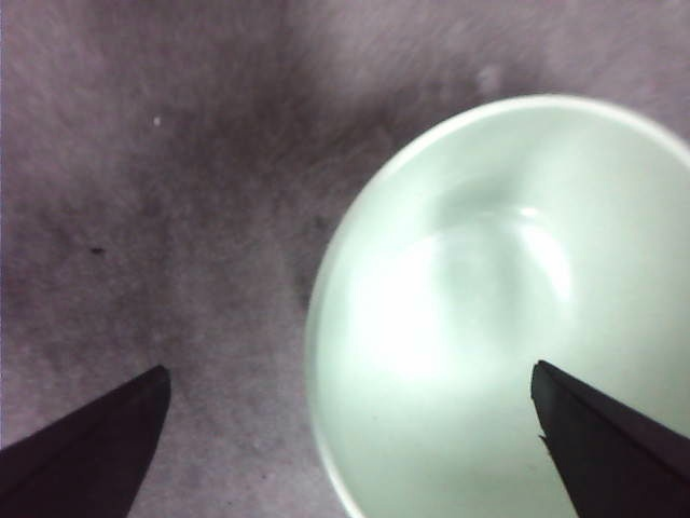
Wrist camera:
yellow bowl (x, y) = not in view
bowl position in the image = [496, 313]
